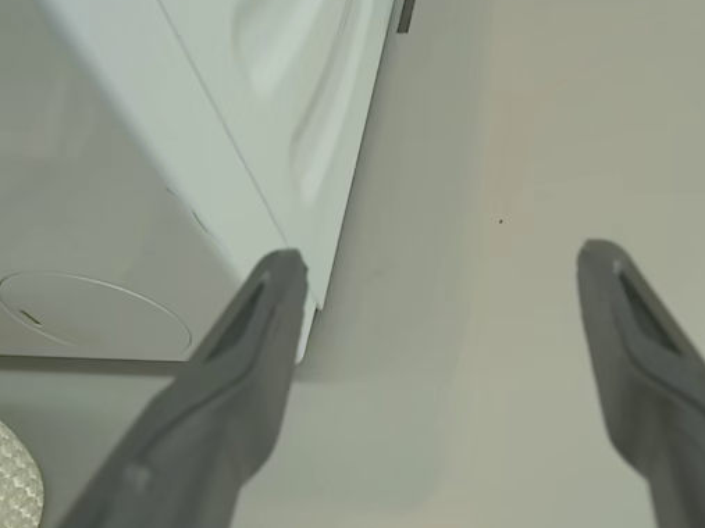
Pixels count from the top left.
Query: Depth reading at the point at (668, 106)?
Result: Roughly 20.2 in from the viewpoint.
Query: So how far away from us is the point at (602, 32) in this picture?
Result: The point at (602, 32) sits about 22.7 in away.
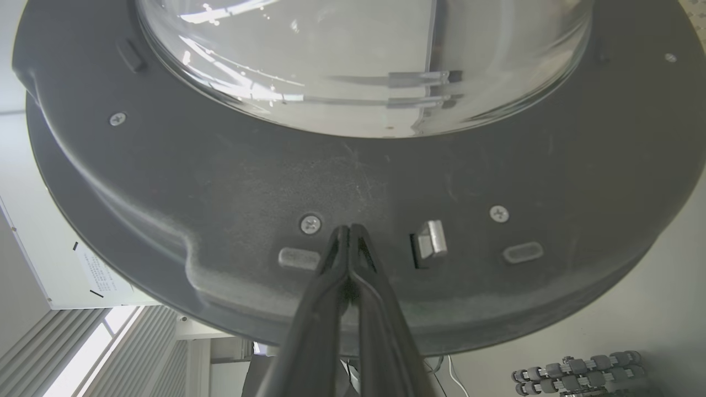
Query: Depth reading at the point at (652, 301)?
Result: Roughly 15.6 in from the viewpoint.
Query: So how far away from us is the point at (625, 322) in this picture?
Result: The point at (625, 322) sits about 17.1 in away.
